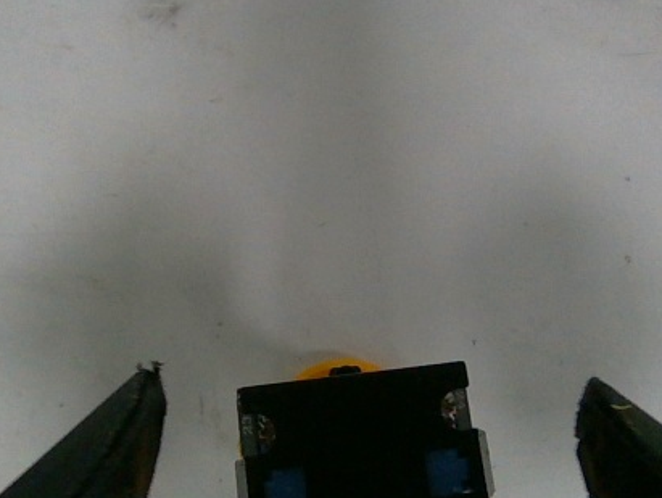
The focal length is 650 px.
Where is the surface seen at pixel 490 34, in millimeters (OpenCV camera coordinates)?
(47, -64, 192)

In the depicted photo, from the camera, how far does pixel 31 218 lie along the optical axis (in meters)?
0.172

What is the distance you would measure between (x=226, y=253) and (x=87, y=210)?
1.59 inches

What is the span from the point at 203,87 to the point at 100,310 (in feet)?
0.227

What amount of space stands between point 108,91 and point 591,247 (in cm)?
14.3

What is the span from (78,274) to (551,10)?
15.8cm

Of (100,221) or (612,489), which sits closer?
(612,489)

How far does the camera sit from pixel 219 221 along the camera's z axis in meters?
0.174

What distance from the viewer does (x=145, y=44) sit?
0.186m

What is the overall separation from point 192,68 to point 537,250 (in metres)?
0.110

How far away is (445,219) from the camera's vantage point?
177 mm

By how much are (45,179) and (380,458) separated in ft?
0.428

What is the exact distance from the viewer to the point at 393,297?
171 mm

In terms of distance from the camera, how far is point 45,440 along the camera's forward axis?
159 mm

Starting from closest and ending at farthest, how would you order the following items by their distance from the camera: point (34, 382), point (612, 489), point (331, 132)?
point (612, 489)
point (34, 382)
point (331, 132)

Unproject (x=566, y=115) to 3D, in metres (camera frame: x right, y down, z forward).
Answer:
(0.068, -0.039, 0.187)

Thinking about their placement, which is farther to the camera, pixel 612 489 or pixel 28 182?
pixel 28 182

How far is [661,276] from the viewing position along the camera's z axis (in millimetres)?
176

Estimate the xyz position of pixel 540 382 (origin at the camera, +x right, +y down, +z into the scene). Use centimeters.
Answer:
(5.4, 3.4, 16.8)

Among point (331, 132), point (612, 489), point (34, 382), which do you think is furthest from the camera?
point (331, 132)

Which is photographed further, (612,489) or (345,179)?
(345,179)

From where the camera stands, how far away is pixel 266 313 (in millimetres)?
169

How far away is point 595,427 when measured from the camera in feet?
0.316
